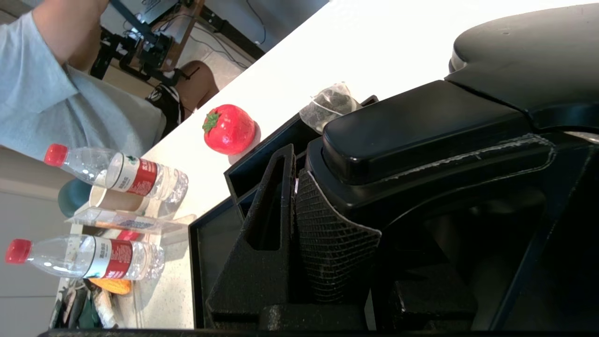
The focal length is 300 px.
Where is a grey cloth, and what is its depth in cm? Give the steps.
Location: (63, 108)
Edge pixels: (25, 154), (85, 74)
Span in the image = √((85 − 25)² + (154 − 74)²) = 100 px
Real span ≈ 27.1 cm
Depth = focal length × real span ÷ span in the image = 300 × 27.1 ÷ 100 = 81.3 cm
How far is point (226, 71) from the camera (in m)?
1.57
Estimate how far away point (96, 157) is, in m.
0.47
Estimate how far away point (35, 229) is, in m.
1.71
